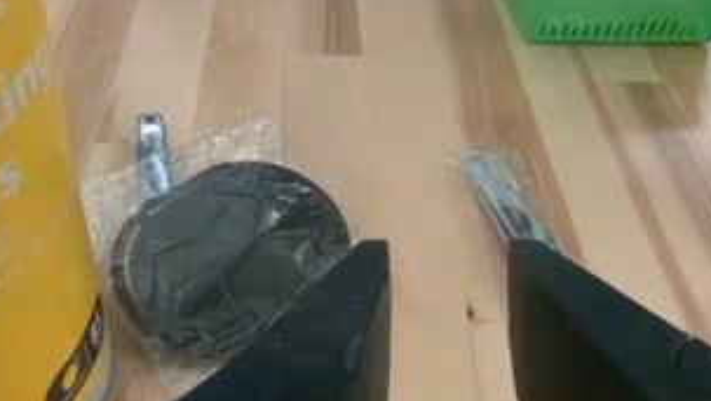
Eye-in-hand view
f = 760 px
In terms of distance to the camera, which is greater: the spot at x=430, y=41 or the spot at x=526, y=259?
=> spot at x=430, y=41
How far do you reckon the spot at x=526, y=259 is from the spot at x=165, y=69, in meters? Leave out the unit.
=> 0.342
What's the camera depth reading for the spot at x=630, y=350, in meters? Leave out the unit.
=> 0.071
